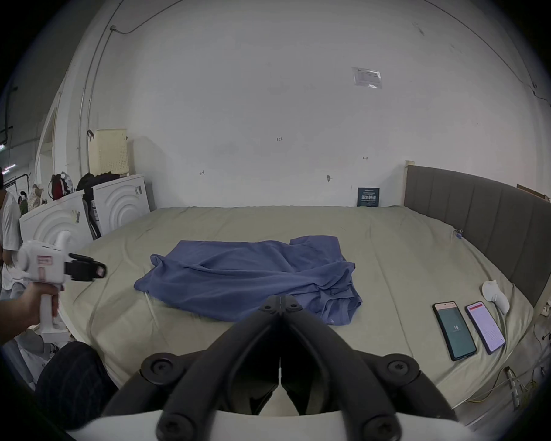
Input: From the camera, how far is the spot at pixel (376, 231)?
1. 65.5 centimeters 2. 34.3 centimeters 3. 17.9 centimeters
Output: 1
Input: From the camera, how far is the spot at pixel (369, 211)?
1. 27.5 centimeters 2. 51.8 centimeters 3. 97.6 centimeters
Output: 3
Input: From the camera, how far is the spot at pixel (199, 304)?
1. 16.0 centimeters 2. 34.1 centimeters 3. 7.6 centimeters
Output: 2
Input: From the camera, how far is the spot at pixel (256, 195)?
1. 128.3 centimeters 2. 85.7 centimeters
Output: 1
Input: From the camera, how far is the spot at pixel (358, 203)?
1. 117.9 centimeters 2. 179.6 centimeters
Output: 1
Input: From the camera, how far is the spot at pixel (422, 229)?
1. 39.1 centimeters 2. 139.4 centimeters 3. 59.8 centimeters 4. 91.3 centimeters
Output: 3
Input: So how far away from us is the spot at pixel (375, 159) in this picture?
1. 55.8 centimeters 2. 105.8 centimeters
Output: 2
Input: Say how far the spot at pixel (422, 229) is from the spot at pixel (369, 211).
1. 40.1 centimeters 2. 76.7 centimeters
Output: 1
